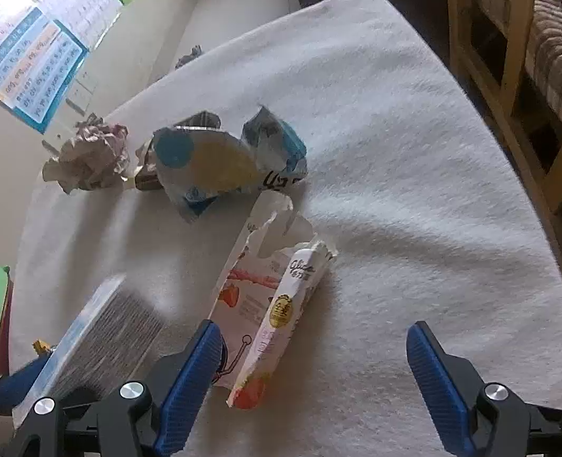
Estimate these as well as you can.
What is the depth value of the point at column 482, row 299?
13.1 cm.
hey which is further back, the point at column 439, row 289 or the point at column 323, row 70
The point at column 323, row 70.
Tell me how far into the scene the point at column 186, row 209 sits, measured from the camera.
21.2 cm.
